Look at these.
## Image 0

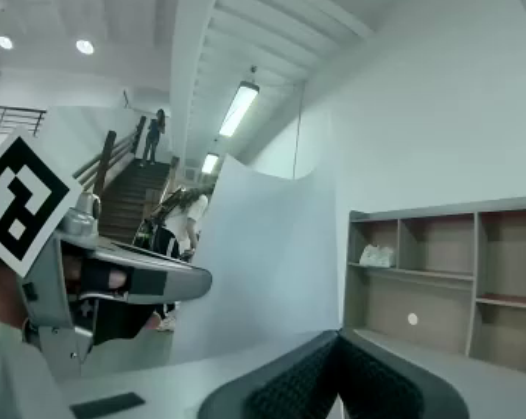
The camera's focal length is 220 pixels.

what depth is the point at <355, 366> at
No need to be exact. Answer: Depth: 3 in.
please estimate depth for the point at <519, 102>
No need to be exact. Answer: Estimated at 16 in.
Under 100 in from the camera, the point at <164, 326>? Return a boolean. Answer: true
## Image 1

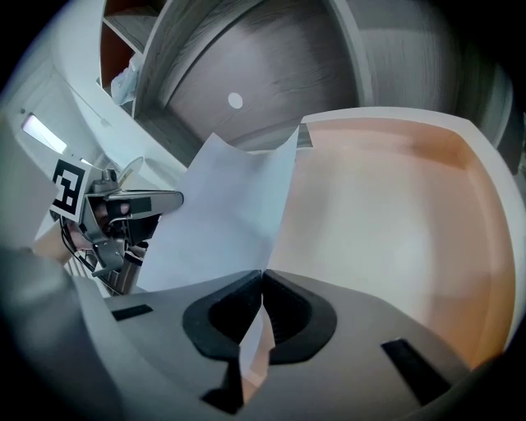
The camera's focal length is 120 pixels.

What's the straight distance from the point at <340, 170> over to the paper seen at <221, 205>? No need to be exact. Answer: Around 7 in, point to point.
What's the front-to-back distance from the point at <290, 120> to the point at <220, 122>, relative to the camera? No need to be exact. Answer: About 3 in.
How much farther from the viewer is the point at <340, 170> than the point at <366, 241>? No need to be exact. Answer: It's 2 in deeper.
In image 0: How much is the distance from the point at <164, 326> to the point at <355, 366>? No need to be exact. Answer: 87 in
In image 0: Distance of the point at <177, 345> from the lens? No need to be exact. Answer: 7 in or so.
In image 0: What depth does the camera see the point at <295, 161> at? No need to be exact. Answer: The point at <295, 161> sits about 83 in away.
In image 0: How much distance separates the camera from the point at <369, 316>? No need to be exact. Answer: 38 in or so.
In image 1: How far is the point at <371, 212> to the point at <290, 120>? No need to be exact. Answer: Roughly 12 in.
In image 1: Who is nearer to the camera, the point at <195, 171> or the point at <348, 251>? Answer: It's the point at <348, 251>.
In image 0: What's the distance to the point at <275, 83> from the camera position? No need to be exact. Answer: It's 96 in away.
